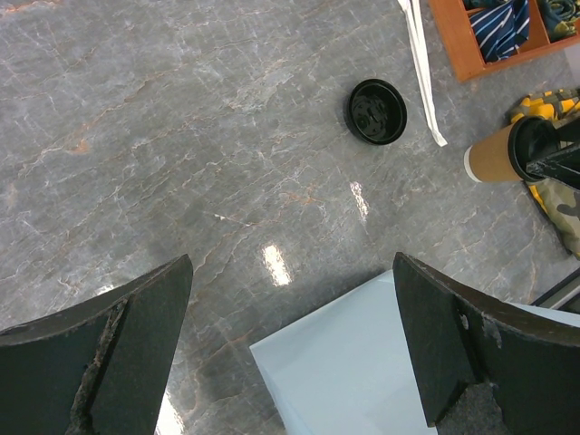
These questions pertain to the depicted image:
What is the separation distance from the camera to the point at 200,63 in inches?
16.39

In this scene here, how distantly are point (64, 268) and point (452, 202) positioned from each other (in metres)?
0.511

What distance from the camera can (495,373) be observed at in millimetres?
75

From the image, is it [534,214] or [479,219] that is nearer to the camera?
[479,219]

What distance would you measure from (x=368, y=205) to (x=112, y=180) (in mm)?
313

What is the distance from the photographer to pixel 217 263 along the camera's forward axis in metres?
0.403

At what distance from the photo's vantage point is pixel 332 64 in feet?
1.583

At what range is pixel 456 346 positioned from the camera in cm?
9.3

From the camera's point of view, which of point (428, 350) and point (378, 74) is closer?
point (428, 350)

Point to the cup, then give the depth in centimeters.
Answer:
(489,157), 50.3 centimeters

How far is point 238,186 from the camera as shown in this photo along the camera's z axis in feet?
1.380

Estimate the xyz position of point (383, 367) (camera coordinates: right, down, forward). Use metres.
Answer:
(0.064, 0.108, 0.257)

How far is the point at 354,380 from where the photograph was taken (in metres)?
0.257

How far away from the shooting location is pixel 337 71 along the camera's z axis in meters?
0.485

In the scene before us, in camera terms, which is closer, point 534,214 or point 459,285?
point 459,285

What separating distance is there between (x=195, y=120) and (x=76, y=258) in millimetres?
193

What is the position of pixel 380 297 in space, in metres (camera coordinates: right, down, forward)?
(0.091, 0.085, 0.381)

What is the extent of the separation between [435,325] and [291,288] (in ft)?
1.096
